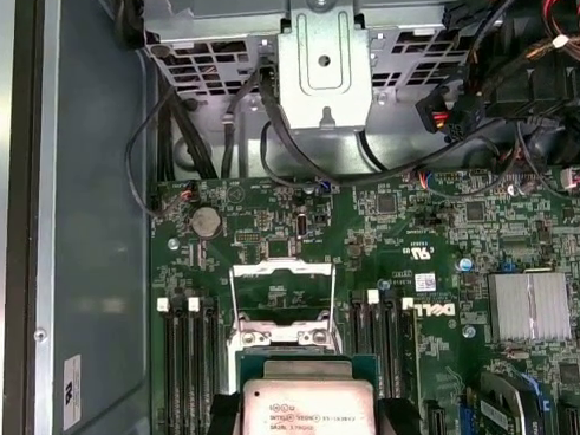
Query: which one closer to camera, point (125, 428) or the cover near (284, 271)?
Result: point (125, 428)
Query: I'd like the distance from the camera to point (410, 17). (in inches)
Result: around 9.9 in
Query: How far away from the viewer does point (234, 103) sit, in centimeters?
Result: around 33.2 cm
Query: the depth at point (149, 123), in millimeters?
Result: around 322 mm
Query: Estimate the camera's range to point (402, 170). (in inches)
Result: around 12.4 in
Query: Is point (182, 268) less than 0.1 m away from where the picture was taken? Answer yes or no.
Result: no
